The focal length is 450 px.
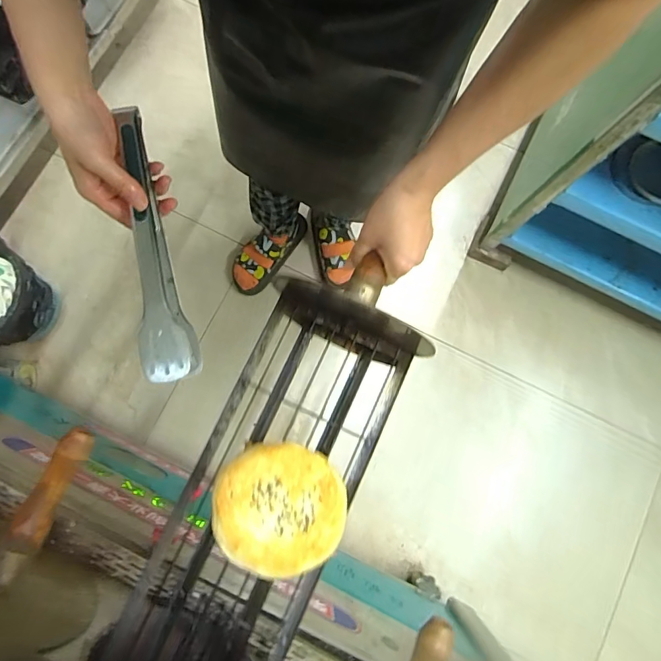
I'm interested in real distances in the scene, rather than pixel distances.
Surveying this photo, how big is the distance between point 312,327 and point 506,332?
87.2 centimetres

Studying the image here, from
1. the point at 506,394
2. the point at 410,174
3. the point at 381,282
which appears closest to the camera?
the point at 410,174

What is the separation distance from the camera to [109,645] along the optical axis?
427mm

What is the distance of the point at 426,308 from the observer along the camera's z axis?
1.240 meters

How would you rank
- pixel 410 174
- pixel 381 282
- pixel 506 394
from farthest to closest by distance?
pixel 506 394
pixel 381 282
pixel 410 174

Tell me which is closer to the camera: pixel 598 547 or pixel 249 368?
pixel 249 368

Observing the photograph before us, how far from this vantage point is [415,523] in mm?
1121

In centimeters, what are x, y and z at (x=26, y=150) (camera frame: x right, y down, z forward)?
(-73.3, -43.3, 103.9)

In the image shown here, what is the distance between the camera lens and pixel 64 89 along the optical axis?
370mm

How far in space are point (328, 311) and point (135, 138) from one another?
26.2cm

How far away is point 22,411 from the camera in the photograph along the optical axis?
0.990 metres

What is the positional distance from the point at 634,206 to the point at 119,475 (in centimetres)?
110.5

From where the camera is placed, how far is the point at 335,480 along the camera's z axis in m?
0.407

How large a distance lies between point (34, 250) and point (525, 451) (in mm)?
1369

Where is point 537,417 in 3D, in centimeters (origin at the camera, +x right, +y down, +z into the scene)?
(53.4, 22.4, 118.1)

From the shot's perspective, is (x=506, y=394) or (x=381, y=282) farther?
(x=506, y=394)

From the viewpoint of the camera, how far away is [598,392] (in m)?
1.187

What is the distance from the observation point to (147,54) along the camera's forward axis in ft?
3.970

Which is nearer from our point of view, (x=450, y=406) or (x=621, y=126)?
(x=621, y=126)

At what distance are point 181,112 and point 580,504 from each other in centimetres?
147.7

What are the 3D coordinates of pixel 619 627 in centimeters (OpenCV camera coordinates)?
(67.9, 69.8, 110.0)

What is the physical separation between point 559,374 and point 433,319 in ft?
1.156

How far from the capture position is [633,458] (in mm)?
1150
